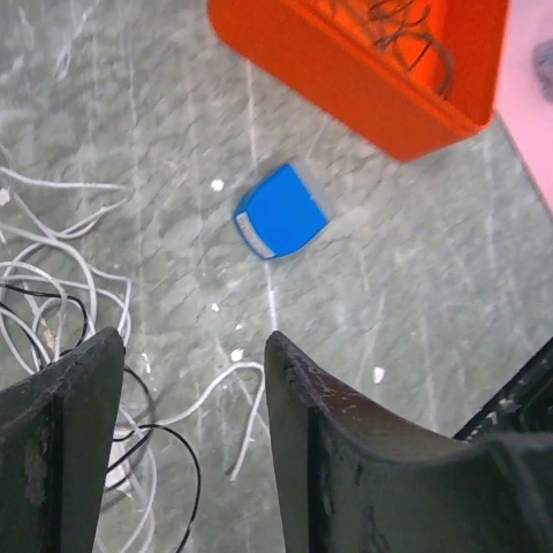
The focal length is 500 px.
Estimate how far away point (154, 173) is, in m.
0.263
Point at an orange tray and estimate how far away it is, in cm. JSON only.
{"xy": [307, 43], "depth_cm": 27.3}
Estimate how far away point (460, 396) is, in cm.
35.5
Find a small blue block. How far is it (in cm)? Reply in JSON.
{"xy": [280, 216], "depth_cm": 27.3}
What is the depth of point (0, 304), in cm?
21.9
